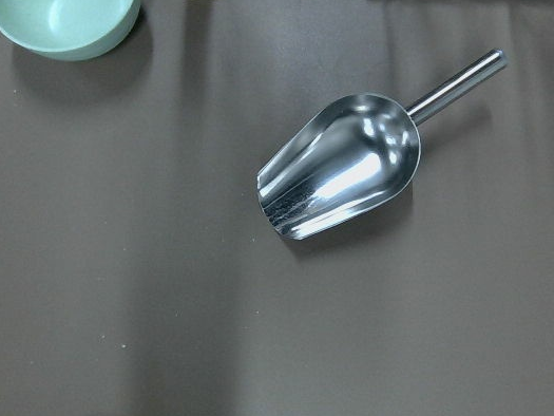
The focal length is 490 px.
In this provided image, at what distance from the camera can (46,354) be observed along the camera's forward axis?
427 mm

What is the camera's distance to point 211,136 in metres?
0.457

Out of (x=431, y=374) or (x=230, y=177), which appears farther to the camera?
(x=230, y=177)

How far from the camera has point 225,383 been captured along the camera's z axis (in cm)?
41.4

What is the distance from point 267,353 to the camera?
0.416m

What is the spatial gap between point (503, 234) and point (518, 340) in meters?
0.091

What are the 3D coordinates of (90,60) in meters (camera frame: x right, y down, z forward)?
(-0.178, -0.141, 0.479)

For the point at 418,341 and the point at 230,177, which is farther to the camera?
the point at 230,177

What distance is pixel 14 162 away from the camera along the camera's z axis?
1.519 ft

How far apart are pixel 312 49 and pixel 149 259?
0.814ft

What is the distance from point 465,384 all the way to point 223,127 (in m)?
0.311

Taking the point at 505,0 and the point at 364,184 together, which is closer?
the point at 364,184

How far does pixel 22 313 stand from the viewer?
435 millimetres

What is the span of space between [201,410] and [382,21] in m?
0.391

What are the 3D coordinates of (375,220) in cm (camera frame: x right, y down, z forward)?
(8.8, 1.1, 43.2)

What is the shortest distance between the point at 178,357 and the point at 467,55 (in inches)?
15.06

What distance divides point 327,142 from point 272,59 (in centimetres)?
11.0

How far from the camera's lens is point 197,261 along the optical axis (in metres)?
0.435

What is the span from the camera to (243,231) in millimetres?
438

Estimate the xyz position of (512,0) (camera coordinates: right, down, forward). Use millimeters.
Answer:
(229, -202, 466)

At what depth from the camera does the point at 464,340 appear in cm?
40.8
